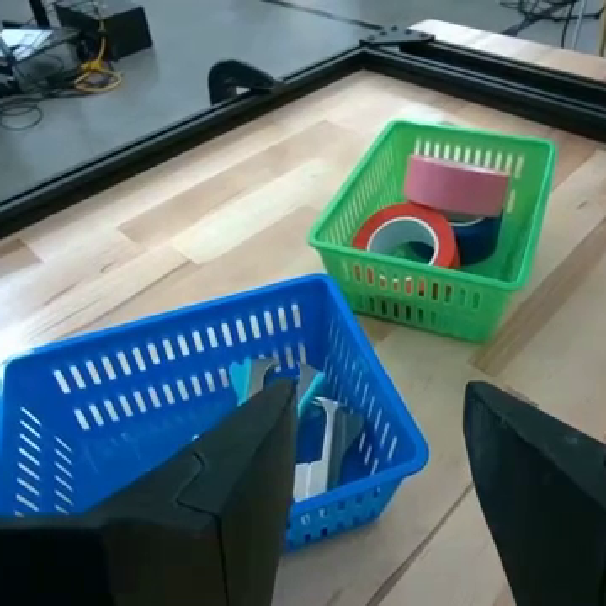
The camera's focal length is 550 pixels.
> Relative to the gripper's current aim, how far over and up or down is the blue tray at (192, 413)?
A: left 8 cm, down 9 cm B: left 8 cm, up 9 cm C: right 8 cm, down 9 cm D: right 8 cm, up 9 cm
A
> Along the approach direction, how far must the gripper still advance to reach the blue tray at (192, 413)?
A: 22 cm B: 14 cm C: 10 cm D: 32 cm
B
